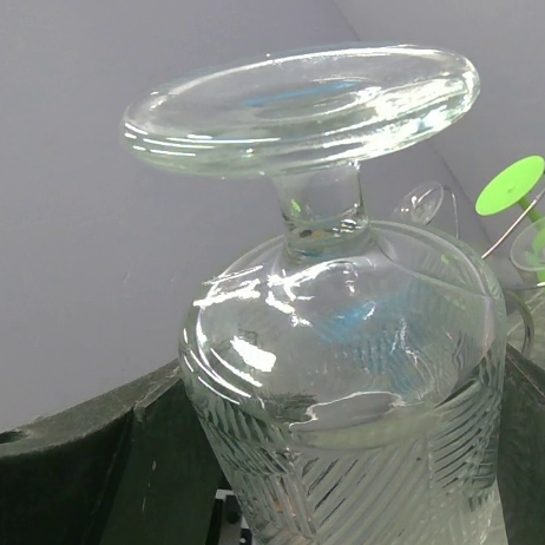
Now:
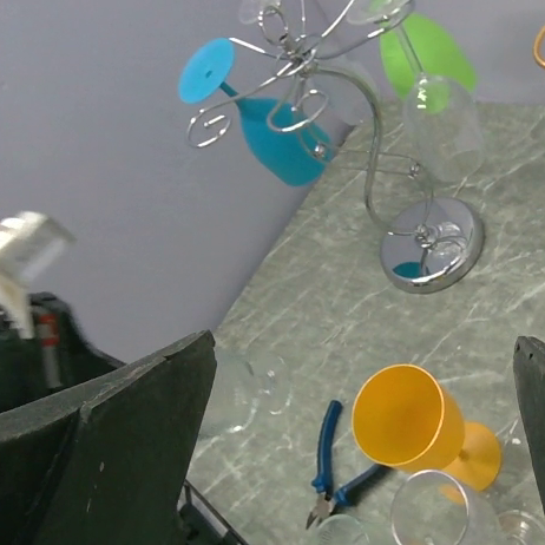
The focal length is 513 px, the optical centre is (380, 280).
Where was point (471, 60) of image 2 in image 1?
out of view
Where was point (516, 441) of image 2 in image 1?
out of view
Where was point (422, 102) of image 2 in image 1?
out of view
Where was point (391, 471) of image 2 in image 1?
out of view
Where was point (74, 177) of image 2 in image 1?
hidden
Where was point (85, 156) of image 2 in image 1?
hidden
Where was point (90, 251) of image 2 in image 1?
hidden
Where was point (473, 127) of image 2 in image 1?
out of view
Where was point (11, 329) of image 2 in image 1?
out of view
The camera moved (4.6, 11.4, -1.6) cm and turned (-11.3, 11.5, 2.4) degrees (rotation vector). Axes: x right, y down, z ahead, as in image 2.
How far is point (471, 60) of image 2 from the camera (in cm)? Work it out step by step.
In image 1: out of view, so can't triangulate
Depth by eye: about 75.1 cm
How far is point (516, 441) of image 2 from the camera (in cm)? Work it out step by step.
In image 1: out of view, so can't triangulate
Depth by eye: about 52.4 cm
